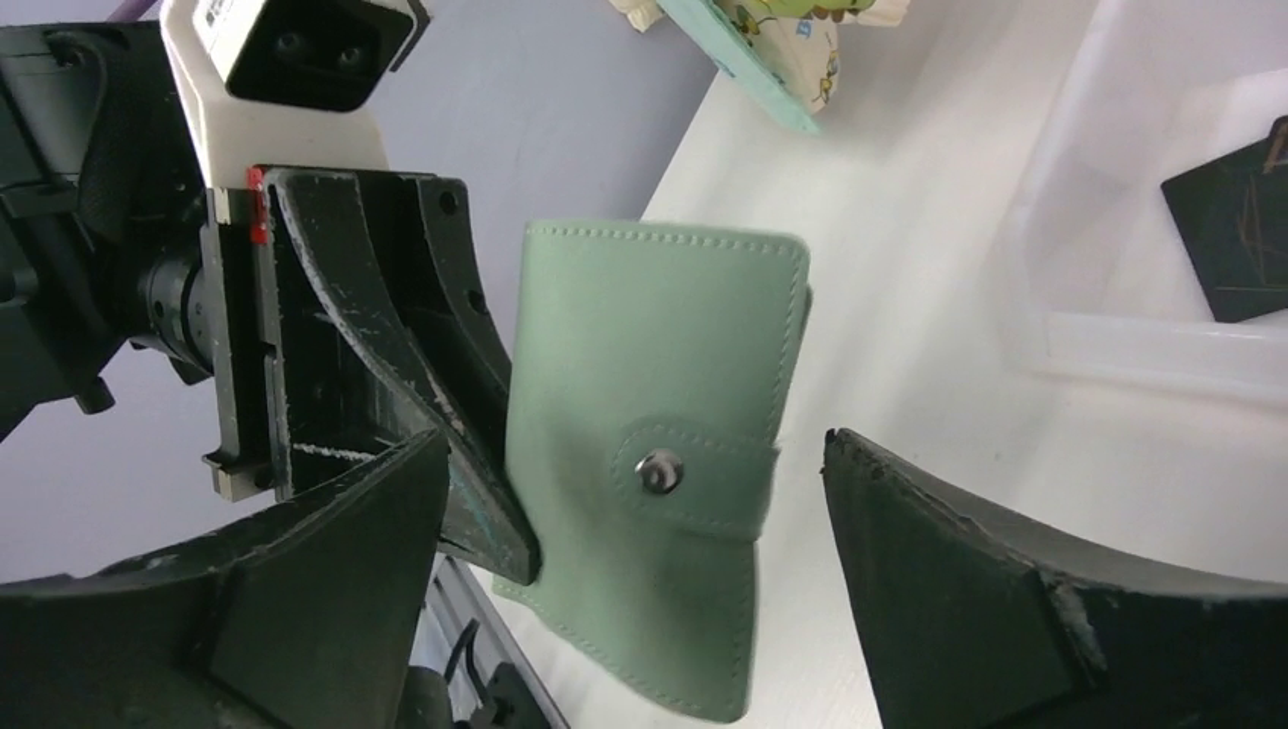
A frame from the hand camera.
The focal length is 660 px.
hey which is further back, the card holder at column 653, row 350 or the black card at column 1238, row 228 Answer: The black card is deeper.
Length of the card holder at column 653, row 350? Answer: Approximately 10.5 centimetres.
